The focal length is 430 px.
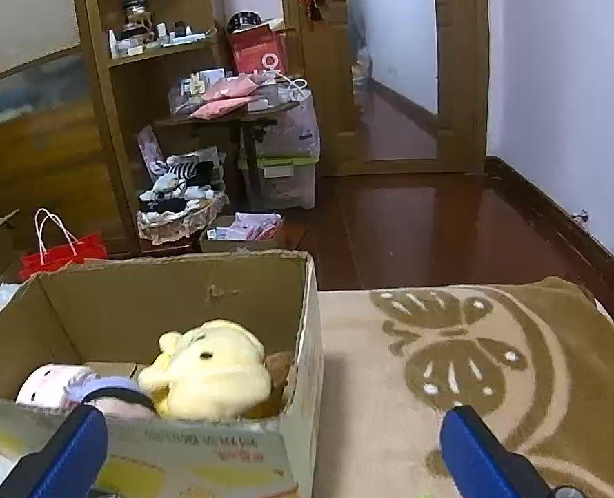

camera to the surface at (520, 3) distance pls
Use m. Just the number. 1.43
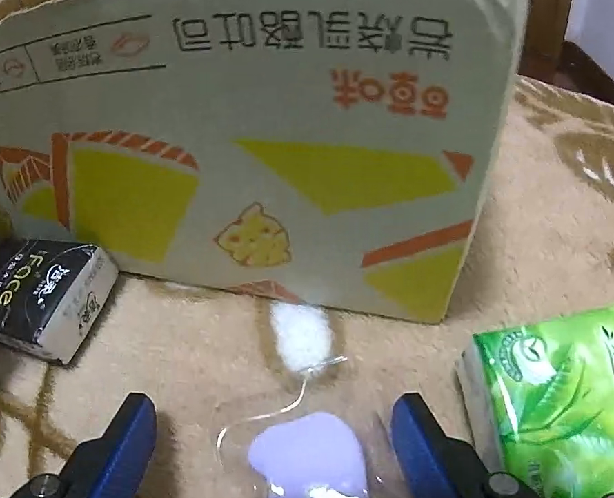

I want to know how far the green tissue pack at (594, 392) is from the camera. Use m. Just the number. 0.09
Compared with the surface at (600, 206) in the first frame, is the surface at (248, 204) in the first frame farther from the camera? Yes
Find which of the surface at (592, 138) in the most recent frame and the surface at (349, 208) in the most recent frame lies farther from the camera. surface at (592, 138) in the most recent frame
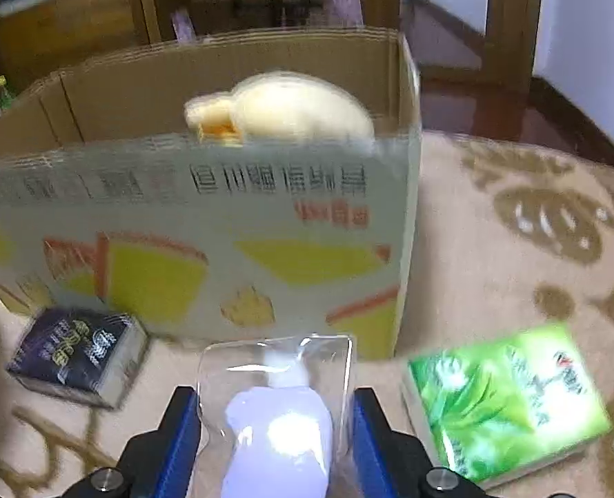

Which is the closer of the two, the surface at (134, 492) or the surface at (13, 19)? surface at (134, 492)
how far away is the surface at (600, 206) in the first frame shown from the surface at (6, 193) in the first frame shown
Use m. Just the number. 2.18
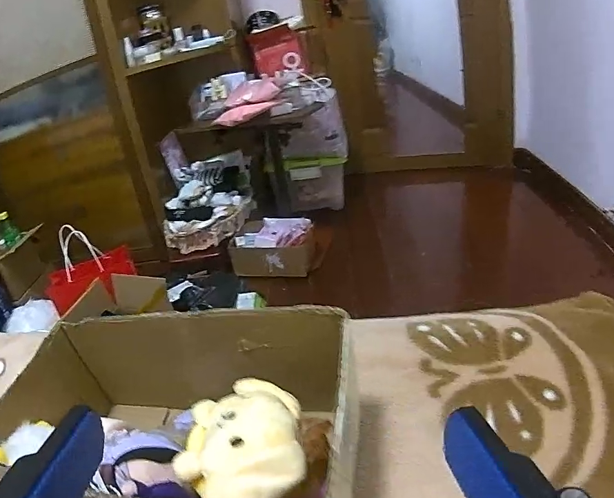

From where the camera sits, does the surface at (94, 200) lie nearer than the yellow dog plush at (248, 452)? No
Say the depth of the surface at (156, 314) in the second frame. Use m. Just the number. 0.15
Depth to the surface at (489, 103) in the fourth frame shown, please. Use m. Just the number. 1.78
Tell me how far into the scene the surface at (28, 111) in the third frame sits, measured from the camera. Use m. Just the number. 0.24
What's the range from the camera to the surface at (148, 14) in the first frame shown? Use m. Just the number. 1.26
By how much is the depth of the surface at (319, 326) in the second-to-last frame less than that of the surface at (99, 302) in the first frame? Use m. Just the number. 0.15
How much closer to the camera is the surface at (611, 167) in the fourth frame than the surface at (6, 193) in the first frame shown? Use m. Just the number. 0.20
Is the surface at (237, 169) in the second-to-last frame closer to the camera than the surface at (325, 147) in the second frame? No
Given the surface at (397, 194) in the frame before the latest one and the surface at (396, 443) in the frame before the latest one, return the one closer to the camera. surface at (396, 443) in the frame before the latest one
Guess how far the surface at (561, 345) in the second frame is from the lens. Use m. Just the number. 0.10
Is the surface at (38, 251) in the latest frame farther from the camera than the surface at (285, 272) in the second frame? Yes
